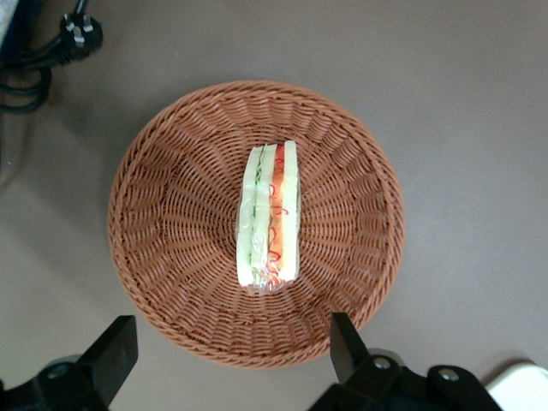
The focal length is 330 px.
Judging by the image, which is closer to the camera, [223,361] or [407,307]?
[223,361]

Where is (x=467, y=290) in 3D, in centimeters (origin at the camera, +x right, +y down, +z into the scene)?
(22.7, 9.6, 39.3)

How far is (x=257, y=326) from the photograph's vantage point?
37.9 cm

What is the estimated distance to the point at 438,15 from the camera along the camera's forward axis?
1.121 ft

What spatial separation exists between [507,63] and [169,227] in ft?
1.32

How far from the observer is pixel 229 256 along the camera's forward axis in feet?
1.23

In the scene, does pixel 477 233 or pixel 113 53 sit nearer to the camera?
pixel 113 53

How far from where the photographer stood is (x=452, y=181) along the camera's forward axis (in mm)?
371

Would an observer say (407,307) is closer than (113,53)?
No

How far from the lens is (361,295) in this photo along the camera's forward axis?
346 mm

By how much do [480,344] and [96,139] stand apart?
513 mm

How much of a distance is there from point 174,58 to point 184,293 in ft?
0.84

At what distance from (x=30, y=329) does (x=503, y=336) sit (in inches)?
22.78

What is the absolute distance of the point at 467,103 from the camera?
1.168ft

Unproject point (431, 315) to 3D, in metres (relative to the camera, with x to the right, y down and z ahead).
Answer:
(0.187, 0.127, 0.399)

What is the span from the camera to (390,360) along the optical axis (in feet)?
0.35

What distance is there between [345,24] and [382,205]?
19.2 centimetres

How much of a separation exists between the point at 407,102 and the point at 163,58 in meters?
0.26

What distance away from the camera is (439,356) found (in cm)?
40.8

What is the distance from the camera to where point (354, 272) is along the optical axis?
1.192 ft

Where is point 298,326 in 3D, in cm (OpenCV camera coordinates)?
(2.5, 13.1, 37.2)
